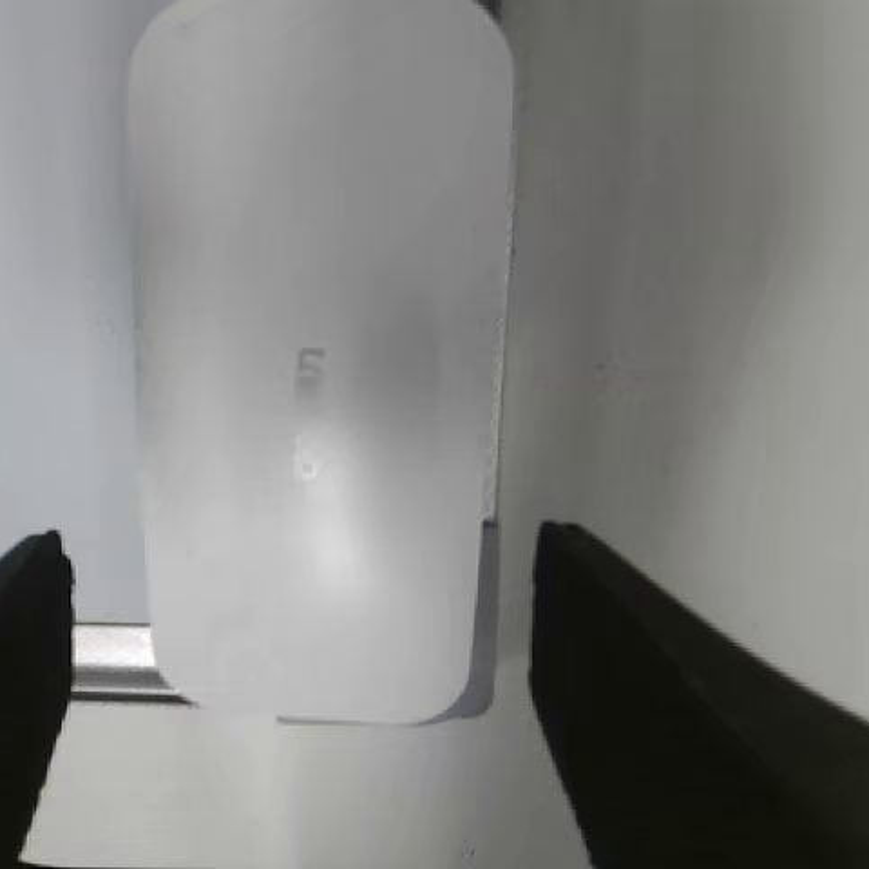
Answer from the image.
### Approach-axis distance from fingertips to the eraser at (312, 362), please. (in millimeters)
39 millimeters

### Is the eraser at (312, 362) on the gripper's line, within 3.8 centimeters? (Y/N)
Y

